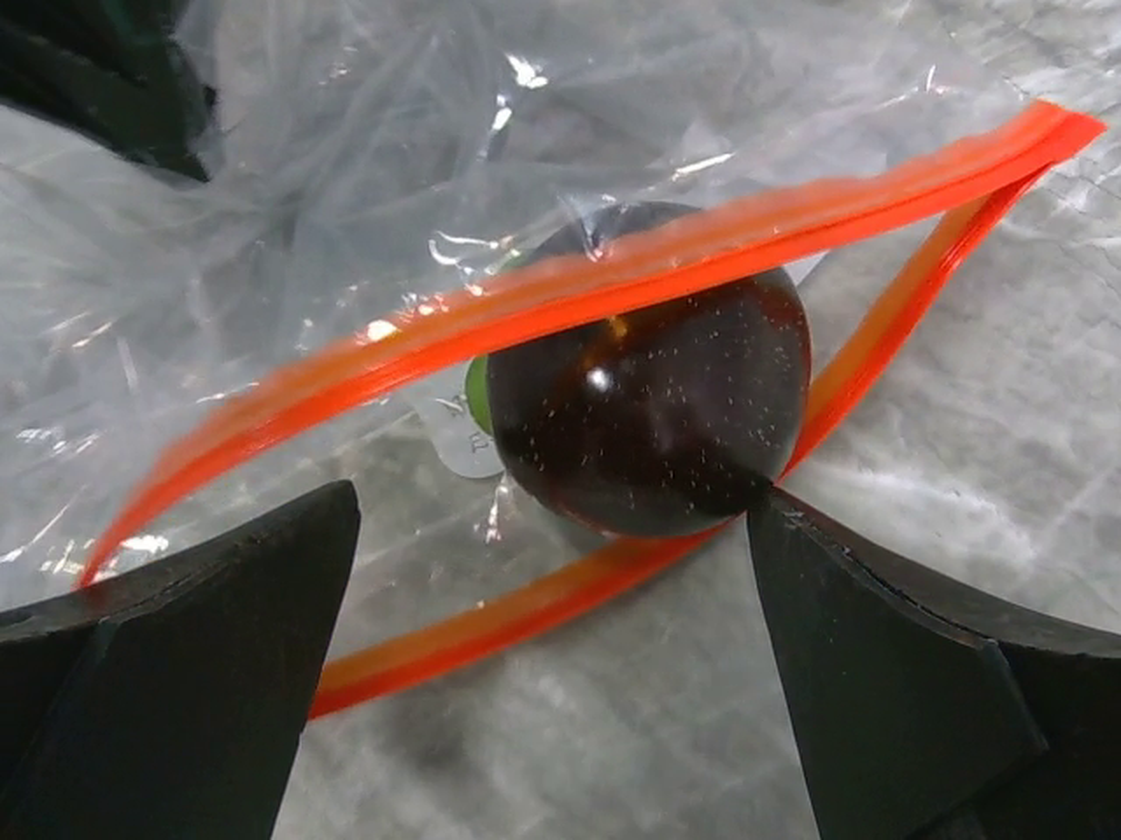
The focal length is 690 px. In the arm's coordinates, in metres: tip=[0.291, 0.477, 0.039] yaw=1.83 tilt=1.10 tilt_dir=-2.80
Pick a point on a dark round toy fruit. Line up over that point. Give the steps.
Dark round toy fruit: pixel (648, 420)
Going straight down, the gripper lands at: (550, 501)
Error right in the picture ≈ 0.024 m
Error up in the picture ≈ 0.011 m
Picture right, in the arm's axes = (cos(yaw), sin(yaw)) = (cos(1.83), sin(1.83)) = (-0.256, 0.967)
Picture up, in the arm's axes = (-sin(yaw), cos(yaw)) = (-0.967, -0.256)
Move = error right × picture right + error up × picture up = 0.024 × (-0.256, 0.967) + 0.011 × (-0.967, -0.256) = (-0.017, 0.020) m
New position = tip + move = (0.291, 0.477) + (-0.017, 0.020) = (0.274, 0.497) m
Length of the move = √((-0.017)² + 0.020²) = 0.026 m
Lined up before the move (within 0.02 m)? 0.026 ≥ 0.02, so no
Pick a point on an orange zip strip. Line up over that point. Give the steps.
Orange zip strip: pixel (754, 235)
Going straight down, the gripper lands at: (550, 501)
Error right in the picture ≈ 0.043 m
Error up in the picture ≈ 0.045 m
Picture right, in the arm's axes = (cos(yaw), sin(yaw)) = (cos(1.83), sin(1.83)) = (-0.256, 0.967)
Picture up, in the arm's axes = (-sin(yaw), cos(yaw)) = (-0.967, -0.256)
Move = error right × picture right + error up × picture up = 0.043 × (-0.256, 0.967) + 0.045 × (-0.967, -0.256) = (-0.055, 0.030) m
New position = tip + move = (0.291, 0.477) + (-0.055, 0.030) = (0.236, 0.507) m
Length of the move = √((-0.055)² + 0.030²) = 0.063 m
Lined up before the move (within 0.02 m)? 0.063 ≥ 0.02, so no
